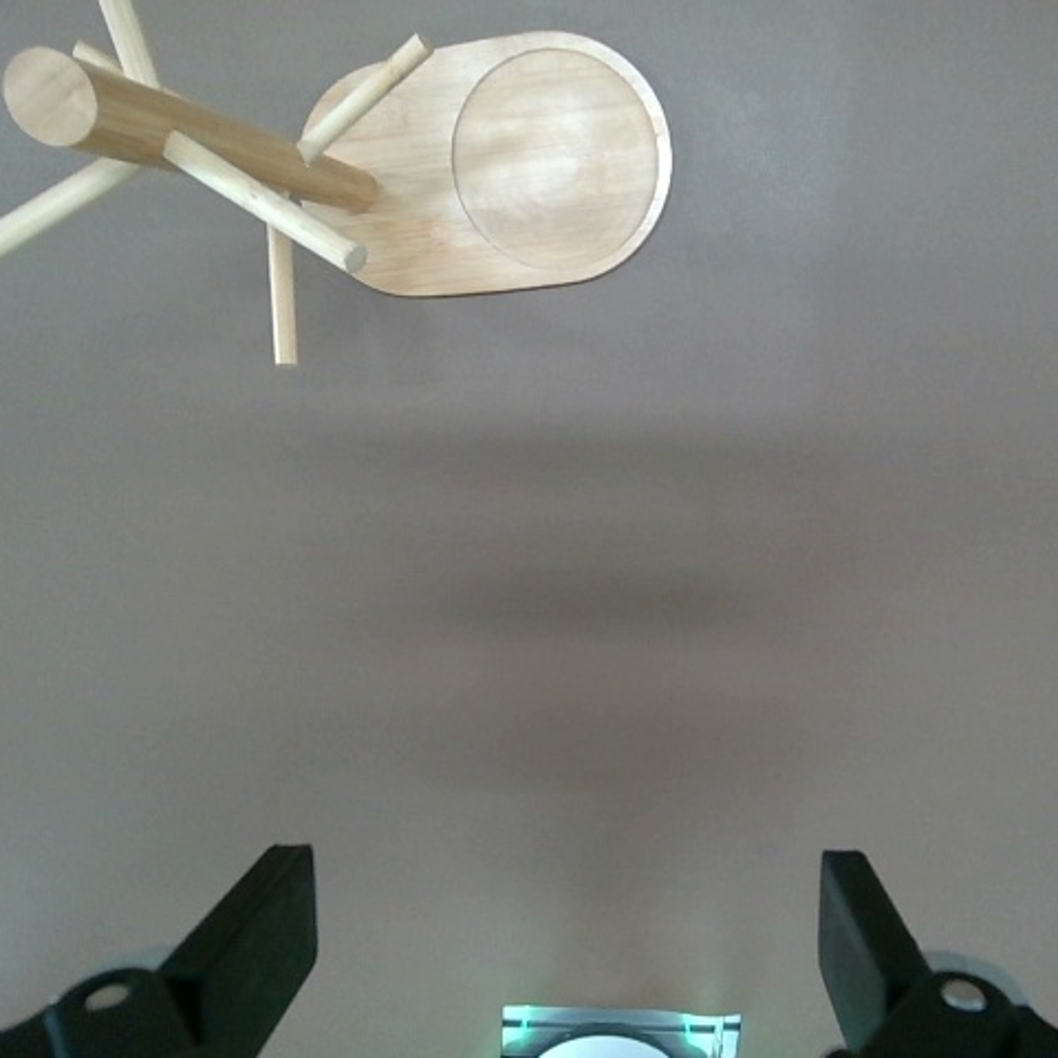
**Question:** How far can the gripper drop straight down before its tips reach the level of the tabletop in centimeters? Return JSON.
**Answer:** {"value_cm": 41.0}

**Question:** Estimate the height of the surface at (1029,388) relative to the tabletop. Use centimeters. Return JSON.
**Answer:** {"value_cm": 0.0}

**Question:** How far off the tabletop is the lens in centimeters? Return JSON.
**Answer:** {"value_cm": 54.7}

